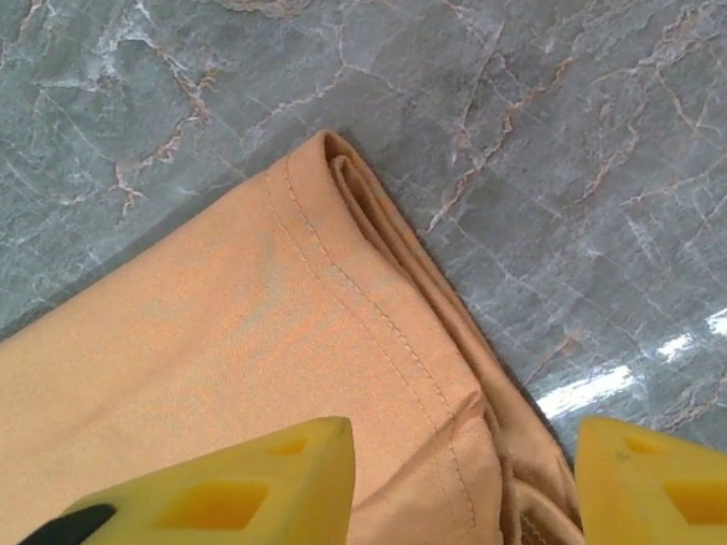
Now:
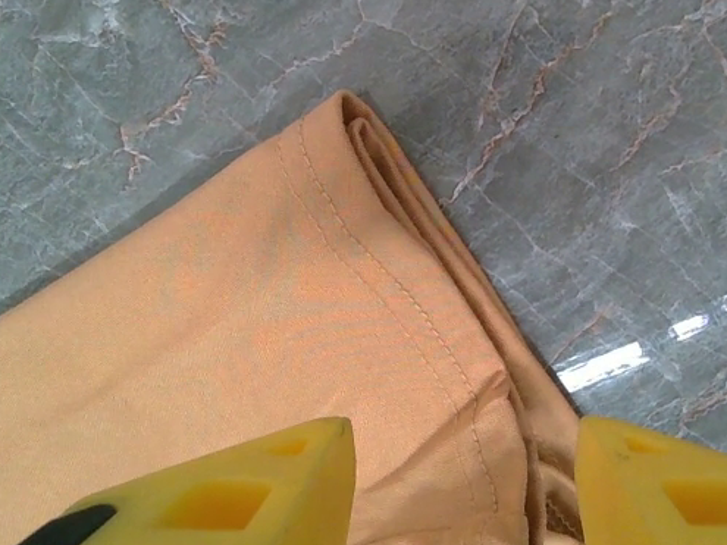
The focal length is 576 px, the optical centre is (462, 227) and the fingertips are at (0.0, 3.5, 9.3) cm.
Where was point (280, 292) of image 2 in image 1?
[266, 318]
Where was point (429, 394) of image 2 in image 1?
[410, 414]
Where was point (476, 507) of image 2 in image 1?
[455, 523]
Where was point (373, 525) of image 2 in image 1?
[359, 543]
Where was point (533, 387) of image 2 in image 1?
[508, 407]
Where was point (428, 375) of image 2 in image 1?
[408, 396]
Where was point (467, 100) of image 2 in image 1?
[441, 138]
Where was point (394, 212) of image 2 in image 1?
[374, 242]
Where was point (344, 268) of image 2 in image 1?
[327, 294]
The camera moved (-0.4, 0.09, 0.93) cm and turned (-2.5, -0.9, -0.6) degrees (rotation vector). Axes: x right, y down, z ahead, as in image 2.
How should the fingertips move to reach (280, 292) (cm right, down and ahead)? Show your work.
Same point in image 1: (266, 318)
Lens distortion: small
Without the rotation = (266, 318) rotated by (2.5, 0.9, 0.6) degrees = (276, 290)
Disparity in x = 276 - 280 = -4 px, too small to triangulate
Depth ≈ 14.4 cm
Right of the camera = (x - centre x) * depth / focal length = (280 - 462) * 14.4 / 576 = -4.6 cm
Down from the camera = (y - centre y) * depth / focal length = (292 - 227) * 14.4 / 576 = 1.6 cm
Offset = (right, down, depth) - fingertips = (-4.6, 1.6, 14.4) - (0.0, 3.5, 9.3) = (-4.6, -1.9, 5.1) cm
Would the fingertips close on that exact spot? no
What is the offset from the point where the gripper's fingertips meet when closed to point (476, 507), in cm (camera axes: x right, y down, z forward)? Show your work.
Same point in image 1: (455, 523)
Lens distortion: small
Without the rotation = (455, 523) rotated by (2.5, 0.9, 0.6) degrees = (461, 492)
Disparity in x = 461 - 476 = -15 px
Pixels from centre = 461 - 462 = -1 px
Depth = (focal length * move right - pixels from centre * move ahead) / disparity = (576 * (-0.4) - (-1) * 0.93) / (-15) = (-230.4 - (-0.93)) / (-15) = -229.47 / (-15) = 15.3 cm
Right of the camera = (x - centre x) * depth / focal length = (476 - 462) * 15.3 / 576 = 0.4 cm
Down from the camera = (y - centre y) * depth / focal length = (507 - 227) * 15.3 / 576 = 7.4 cm
Offset = (right, down, depth) - fingertips = (0.4, 7.4, 15.3) - (0.0, 3.5, 9.3) = (0.4, 3.9, 6.0) cm
Would the fingertips close on that exact spot? no
